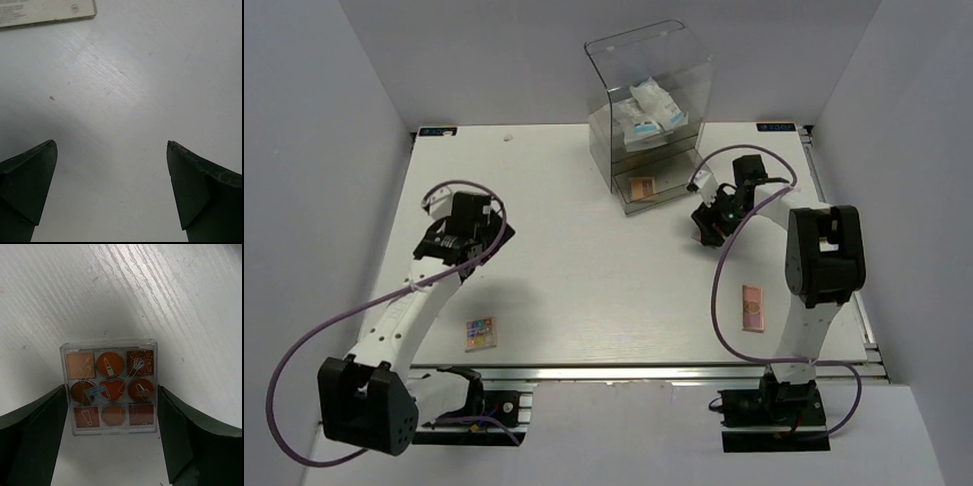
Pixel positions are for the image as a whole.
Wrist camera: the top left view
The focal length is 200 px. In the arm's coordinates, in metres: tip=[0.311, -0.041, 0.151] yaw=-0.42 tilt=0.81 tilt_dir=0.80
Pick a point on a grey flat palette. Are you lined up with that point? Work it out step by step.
Grey flat palette: at (36, 12)
Spot straight below the gripper: (81, 122)
Error right in the picture ≈ -0.052 m
Error up in the picture ≈ 0.133 m
Picture right, in the arm's axes = (cos(yaw), sin(yaw)) = (cos(-0.42), sin(-0.42)) = (0.913, -0.408)
Picture up, in the arm's axes = (-sin(yaw), cos(yaw)) = (0.408, 0.913)
Move = error right * picture right + error up * picture up = -0.052 * (0.913, -0.408) + 0.133 * (0.408, 0.913) = (0.007, 0.143) m
New position = tip + move = (0.311, -0.041) + (0.007, 0.143) = (0.318, 0.102) m
Distance to move = sqrt(0.007^2 + 0.143^2) = 0.143 m
Lined up (within 0.02 m)? 0.143 >= 0.02, so no
